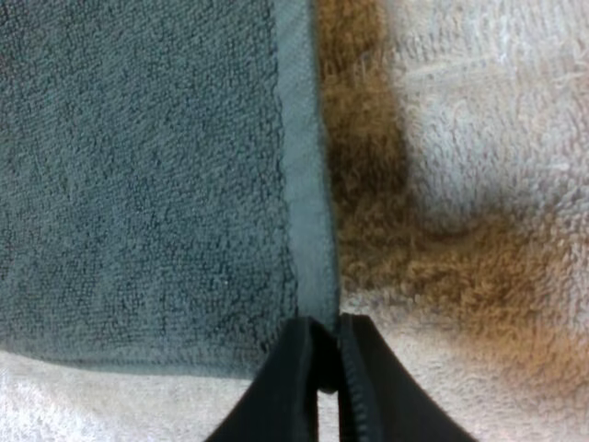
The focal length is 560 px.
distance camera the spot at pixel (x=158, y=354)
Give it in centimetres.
16.0
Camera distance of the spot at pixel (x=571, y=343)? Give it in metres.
0.145
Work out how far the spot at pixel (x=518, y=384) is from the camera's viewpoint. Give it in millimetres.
151
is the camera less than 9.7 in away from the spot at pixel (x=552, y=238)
yep
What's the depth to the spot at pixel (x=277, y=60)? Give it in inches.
5.3
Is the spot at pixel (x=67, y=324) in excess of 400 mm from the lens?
nope
